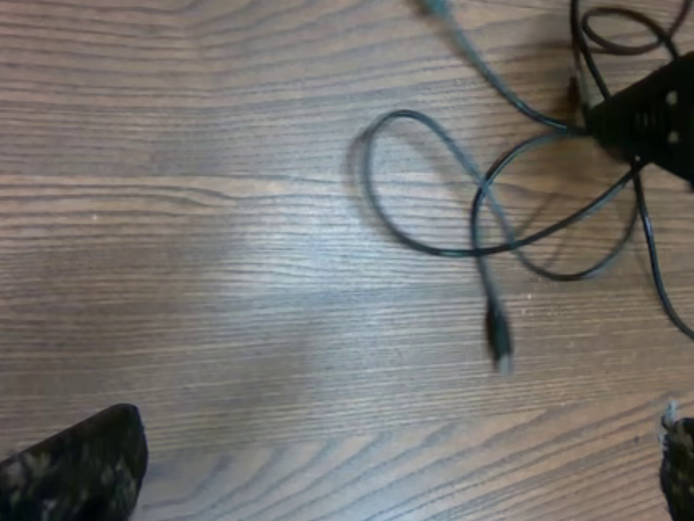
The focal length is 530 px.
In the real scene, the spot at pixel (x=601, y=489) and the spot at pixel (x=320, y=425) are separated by 8.3 in, point to point.
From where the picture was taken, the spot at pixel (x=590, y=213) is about 14.5 in away.
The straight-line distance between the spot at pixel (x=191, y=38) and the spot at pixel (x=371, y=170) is 5.1 in.
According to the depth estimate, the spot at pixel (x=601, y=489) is 14.4 in from the camera.
